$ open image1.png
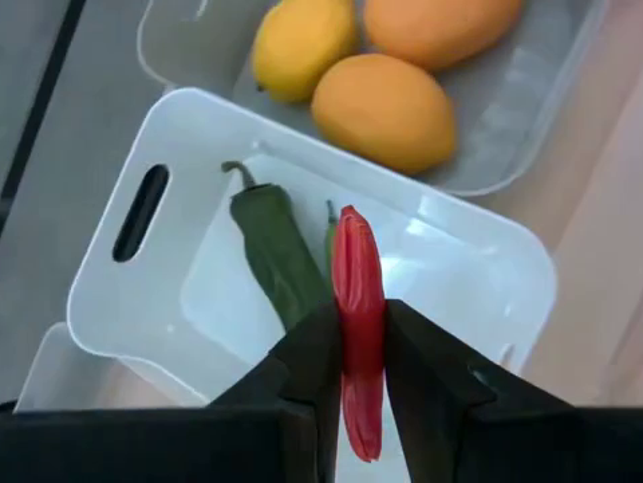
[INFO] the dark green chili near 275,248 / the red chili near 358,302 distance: 135mm.
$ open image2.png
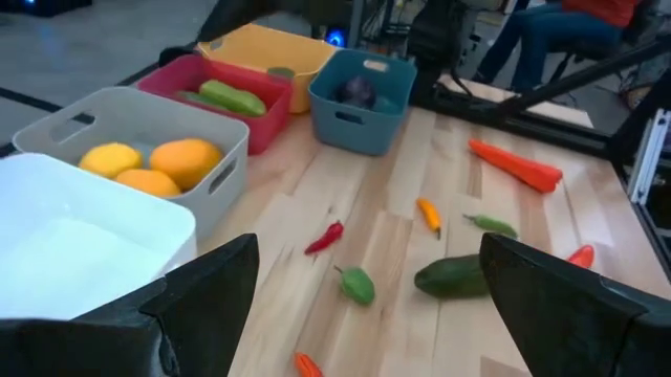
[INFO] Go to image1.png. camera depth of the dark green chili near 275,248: 231mm.
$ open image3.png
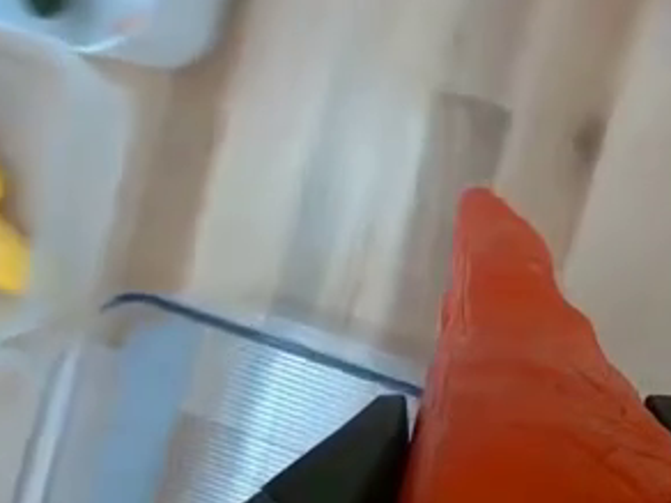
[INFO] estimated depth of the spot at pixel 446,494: 75mm.
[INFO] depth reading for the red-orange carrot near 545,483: 73mm.
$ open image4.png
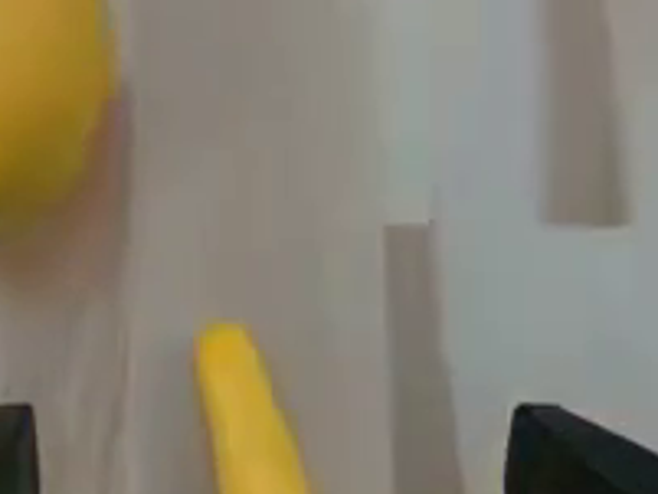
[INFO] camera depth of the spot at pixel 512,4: 202mm.
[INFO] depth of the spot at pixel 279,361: 176mm.
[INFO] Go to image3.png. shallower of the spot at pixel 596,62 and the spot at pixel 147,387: The spot at pixel 596,62.
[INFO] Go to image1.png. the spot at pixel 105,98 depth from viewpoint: 1449mm.
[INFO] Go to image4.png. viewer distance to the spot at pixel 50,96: 140mm.
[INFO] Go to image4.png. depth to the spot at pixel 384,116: 191mm.
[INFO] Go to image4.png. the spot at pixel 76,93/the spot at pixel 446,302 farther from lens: The spot at pixel 446,302.
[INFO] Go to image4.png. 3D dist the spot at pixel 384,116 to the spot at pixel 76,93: 64mm.
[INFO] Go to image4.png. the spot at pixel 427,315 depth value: 182mm.
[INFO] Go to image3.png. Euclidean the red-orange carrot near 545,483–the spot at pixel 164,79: 334mm.
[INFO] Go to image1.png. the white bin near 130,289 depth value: 242mm.
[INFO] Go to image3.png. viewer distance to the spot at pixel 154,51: 347mm.
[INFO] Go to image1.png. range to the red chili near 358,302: 101mm.
